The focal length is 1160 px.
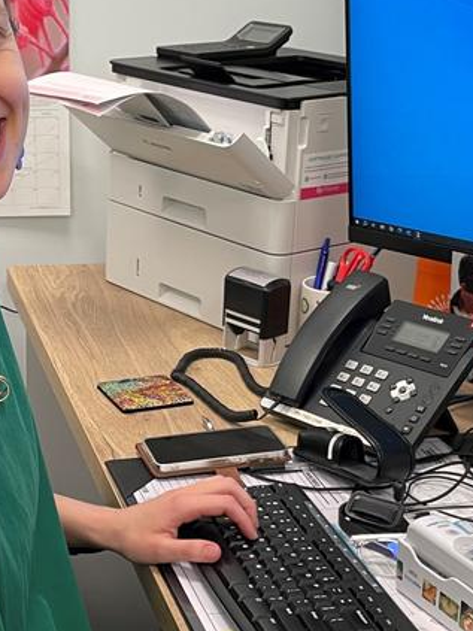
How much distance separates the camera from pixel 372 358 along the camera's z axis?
1.44 meters

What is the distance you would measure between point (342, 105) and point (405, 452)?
60 centimetres

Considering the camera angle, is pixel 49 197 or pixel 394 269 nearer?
pixel 394 269

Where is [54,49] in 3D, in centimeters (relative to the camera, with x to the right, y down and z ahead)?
(-33, -48, 215)

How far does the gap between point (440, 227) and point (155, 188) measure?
0.51m

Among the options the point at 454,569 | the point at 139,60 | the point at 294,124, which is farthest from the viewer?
the point at 139,60

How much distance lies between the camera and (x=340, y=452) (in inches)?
50.6

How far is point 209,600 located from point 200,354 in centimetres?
64

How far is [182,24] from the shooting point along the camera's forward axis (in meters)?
2.24

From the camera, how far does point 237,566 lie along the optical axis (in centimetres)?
106

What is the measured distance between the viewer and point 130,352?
1669mm

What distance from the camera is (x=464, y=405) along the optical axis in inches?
60.5

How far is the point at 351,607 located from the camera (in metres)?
0.97

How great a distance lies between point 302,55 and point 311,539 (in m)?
1.02

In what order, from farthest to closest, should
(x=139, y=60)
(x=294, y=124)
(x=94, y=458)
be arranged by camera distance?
(x=139, y=60), (x=294, y=124), (x=94, y=458)

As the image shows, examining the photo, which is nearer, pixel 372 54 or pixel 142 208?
pixel 372 54

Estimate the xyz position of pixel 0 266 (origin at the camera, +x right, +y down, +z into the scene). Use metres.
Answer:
(-0.46, -0.09, 2.23)

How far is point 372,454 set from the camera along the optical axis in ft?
4.13

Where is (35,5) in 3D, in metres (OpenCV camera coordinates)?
(-0.36, -0.55, 2.11)

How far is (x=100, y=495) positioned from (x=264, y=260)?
482mm

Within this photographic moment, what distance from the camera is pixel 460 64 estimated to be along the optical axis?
1.45 m

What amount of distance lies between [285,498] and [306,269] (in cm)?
58
